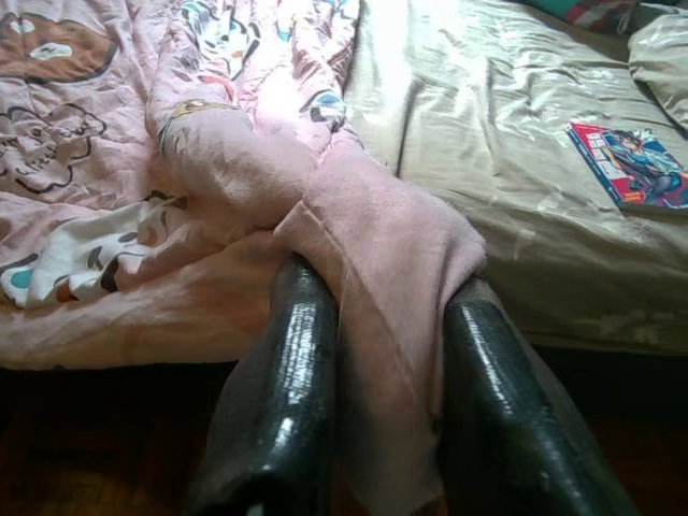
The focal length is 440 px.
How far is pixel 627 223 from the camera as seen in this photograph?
57.0 cm

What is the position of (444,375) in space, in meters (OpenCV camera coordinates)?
(0.016, 0.019, 0.069)

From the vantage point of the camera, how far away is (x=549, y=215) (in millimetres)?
557

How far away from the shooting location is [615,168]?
25.12 inches

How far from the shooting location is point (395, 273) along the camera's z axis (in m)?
0.073

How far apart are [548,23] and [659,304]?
28.55 inches

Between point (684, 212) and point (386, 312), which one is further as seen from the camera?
point (684, 212)

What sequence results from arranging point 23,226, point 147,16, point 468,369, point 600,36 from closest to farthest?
point 468,369 → point 23,226 → point 147,16 → point 600,36

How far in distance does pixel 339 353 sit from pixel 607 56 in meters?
1.118

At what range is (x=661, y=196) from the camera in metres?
0.599

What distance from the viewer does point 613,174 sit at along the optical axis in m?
0.624

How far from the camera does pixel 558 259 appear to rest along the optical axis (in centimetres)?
54.6

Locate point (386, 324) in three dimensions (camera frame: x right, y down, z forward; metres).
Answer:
(0.006, 0.011, 0.069)

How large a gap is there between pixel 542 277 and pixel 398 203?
1.741ft

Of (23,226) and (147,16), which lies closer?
(23,226)

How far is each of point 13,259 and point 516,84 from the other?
2.634 ft

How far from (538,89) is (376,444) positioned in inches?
34.42

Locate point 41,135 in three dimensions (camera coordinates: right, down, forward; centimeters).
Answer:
(-36.1, -14.2, 50.9)

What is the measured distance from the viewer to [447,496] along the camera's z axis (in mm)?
64

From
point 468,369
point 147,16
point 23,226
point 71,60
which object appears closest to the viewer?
point 468,369

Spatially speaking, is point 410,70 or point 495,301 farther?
point 410,70

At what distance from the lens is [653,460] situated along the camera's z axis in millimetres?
798

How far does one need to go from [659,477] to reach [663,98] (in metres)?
0.697
